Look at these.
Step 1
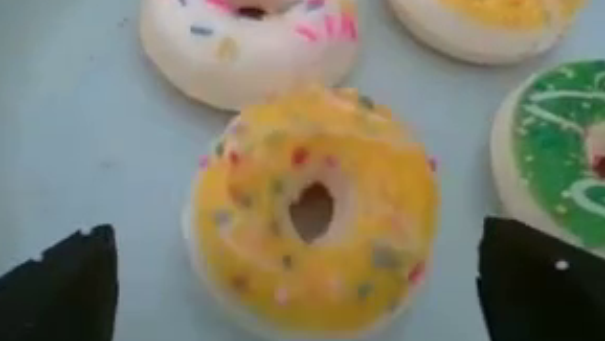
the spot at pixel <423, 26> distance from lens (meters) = 0.131
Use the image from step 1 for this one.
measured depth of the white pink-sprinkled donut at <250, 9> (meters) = 0.132
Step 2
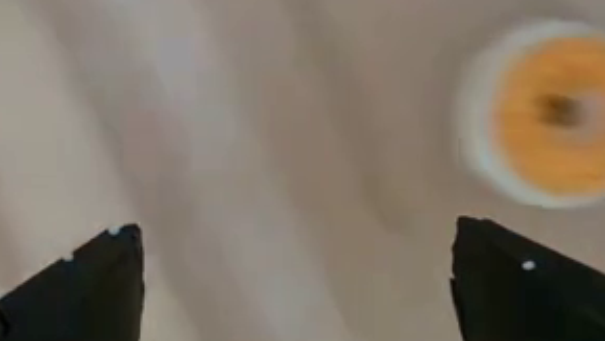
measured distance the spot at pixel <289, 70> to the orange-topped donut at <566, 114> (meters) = 0.072
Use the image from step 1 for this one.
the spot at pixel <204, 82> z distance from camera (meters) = 0.122
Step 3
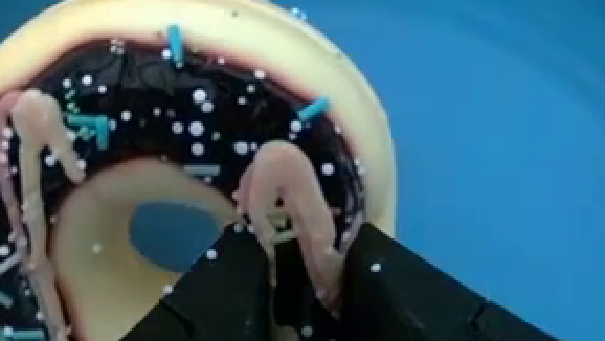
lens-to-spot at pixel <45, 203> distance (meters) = 0.094
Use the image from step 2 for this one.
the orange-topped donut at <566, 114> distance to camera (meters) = 0.173
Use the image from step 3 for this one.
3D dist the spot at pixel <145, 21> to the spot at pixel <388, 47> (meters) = 0.063
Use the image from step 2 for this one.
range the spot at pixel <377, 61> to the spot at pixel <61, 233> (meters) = 0.106
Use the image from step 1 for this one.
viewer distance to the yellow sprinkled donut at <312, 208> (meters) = 0.120
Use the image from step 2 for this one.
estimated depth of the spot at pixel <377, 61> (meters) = 0.192
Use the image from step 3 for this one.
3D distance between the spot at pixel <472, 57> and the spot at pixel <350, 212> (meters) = 0.062
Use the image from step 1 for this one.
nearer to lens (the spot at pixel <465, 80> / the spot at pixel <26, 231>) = spot at pixel <26, 231>
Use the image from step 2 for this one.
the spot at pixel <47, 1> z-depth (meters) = 0.192
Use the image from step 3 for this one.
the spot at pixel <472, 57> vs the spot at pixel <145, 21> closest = spot at pixel <145, 21>
